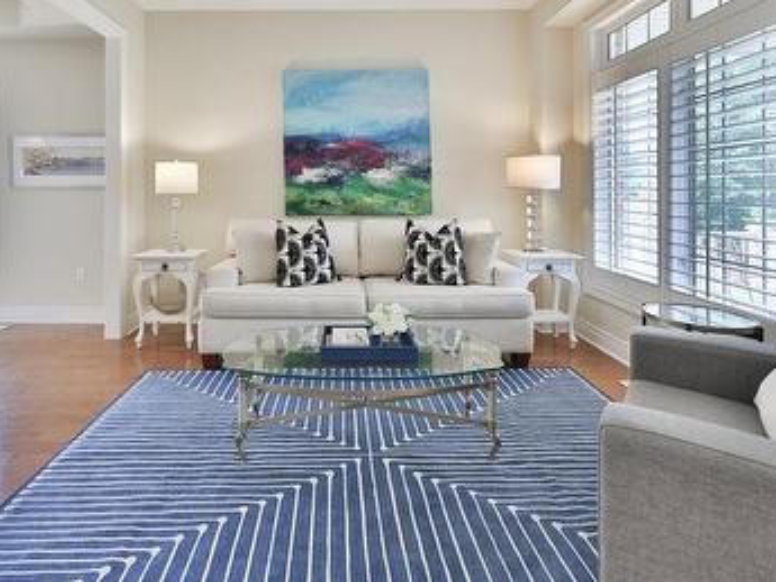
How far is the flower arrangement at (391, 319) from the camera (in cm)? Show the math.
Edge pixels: (368, 321), (409, 321)
True size ≈ 18.9 cm
Size in pixels = 409 - 368 = 41 px
Focal length ≈ 640 px
Depth = focal length · true size / size in pixels = 640 · 18.9 / 41 = 295.0 cm
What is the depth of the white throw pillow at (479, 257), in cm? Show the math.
Edge pixels: (482, 231), (480, 284)
True size ≈ 36.5 cm
Size in pixels = √((482 - 480)² + (284 - 231)²) = 53 px
Depth = focal length · true size / size in pixels = 640 · 36.5 / 53 = 440.8 cm
